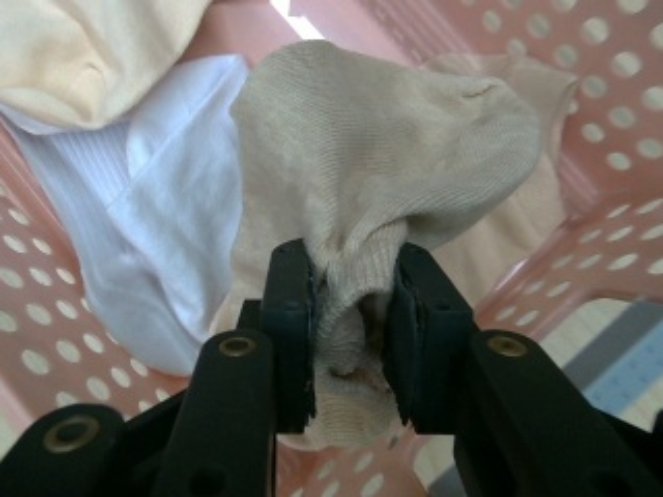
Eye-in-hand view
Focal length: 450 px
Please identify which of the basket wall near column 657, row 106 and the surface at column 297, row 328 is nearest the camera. surface at column 297, row 328
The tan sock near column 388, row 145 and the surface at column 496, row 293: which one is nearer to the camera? tan sock near column 388, row 145
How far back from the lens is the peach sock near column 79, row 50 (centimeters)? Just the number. 16.7
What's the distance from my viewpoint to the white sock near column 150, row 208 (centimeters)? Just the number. 15.6
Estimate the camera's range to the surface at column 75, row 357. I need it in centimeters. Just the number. 13.8
